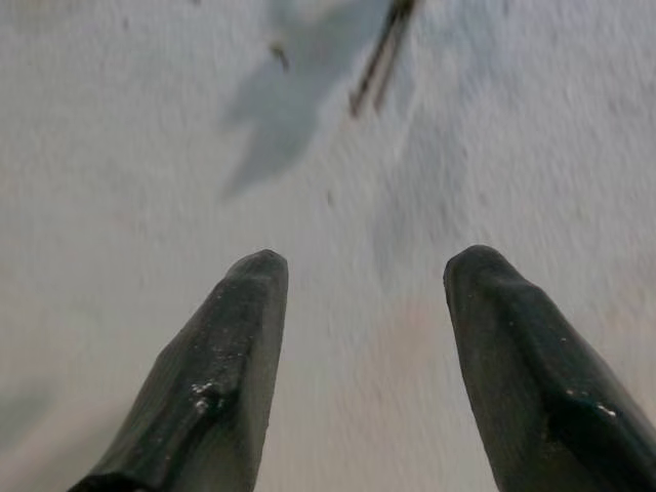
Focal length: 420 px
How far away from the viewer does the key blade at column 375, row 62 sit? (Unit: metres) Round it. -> 0.14 m.
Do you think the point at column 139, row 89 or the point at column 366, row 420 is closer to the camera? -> The point at column 139, row 89.
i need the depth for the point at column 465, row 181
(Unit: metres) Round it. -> 0.14 m.
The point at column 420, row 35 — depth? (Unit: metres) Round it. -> 0.13 m.
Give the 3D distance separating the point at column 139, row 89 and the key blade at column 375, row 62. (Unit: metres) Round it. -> 0.08 m.
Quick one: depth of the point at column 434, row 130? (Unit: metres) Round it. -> 0.14 m.
